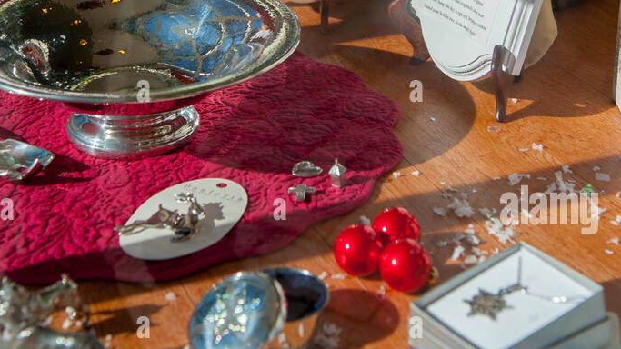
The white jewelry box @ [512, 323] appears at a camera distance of 851 mm.
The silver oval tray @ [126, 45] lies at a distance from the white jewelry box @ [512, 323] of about 340 mm.
